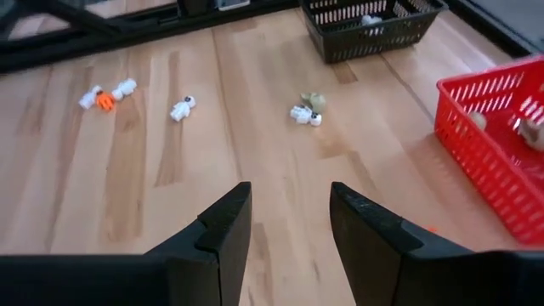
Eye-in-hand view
[request] In a 1x2 grid whose cells are indexed by increasing x, which cell contains the black basket at (371,25), column 0 or column 1?
[reply] column 1
[request] Which side of the black basket at (371,25) do I nudge, left or right, so it ends up farther from the middle of the image?
[reply] left
